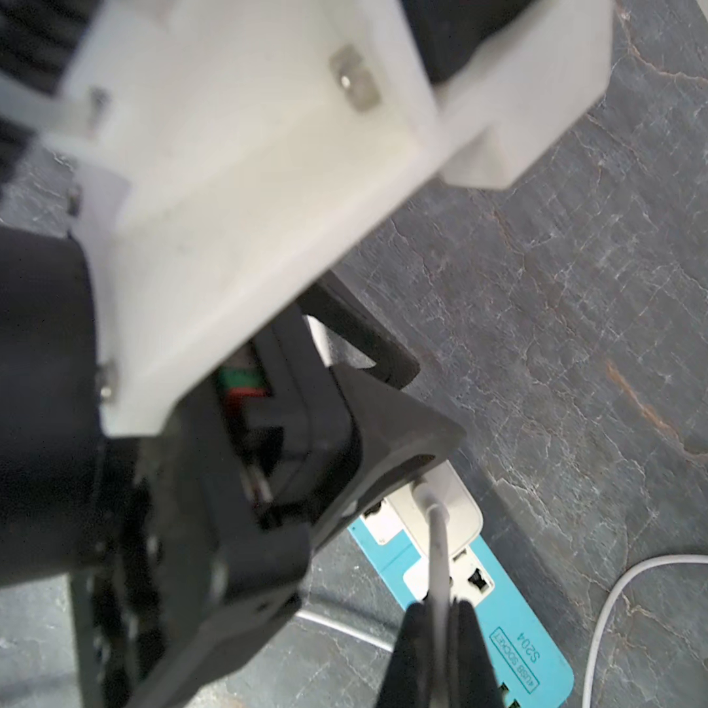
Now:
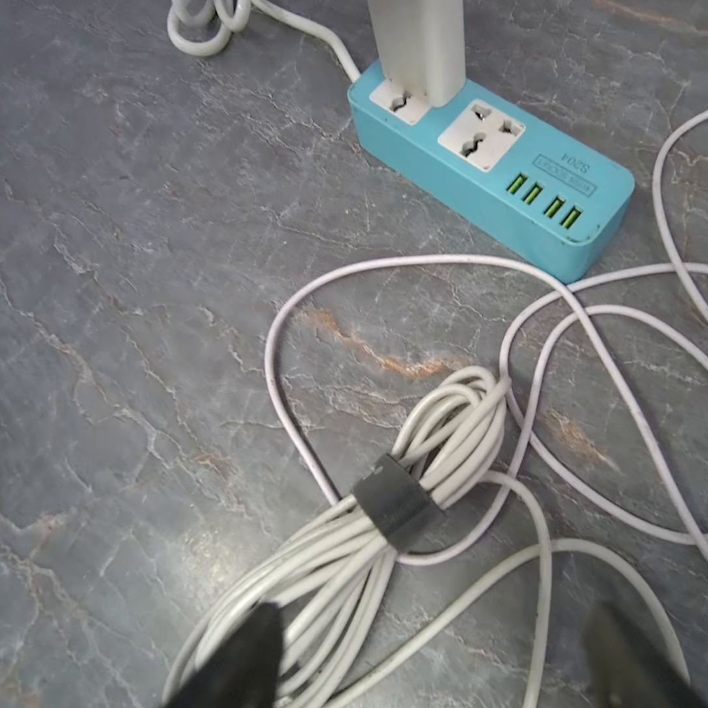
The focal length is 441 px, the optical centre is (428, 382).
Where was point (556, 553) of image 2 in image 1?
out of view
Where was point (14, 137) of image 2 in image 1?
out of view
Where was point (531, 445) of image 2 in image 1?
out of view
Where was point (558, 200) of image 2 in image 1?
[503, 687]
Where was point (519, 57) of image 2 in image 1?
[516, 415]
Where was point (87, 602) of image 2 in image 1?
out of view
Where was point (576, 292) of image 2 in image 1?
out of view
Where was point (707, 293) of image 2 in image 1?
out of view
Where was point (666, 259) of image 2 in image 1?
out of view
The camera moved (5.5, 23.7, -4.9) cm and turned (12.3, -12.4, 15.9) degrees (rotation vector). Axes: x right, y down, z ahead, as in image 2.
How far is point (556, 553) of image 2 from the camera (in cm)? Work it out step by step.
Same point in image 1: out of view, so can't triangulate
Depth ≈ 18.8 cm
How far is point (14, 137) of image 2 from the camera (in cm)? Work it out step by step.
Same point in image 1: out of view, so can't triangulate
Depth ≈ 30.7 cm
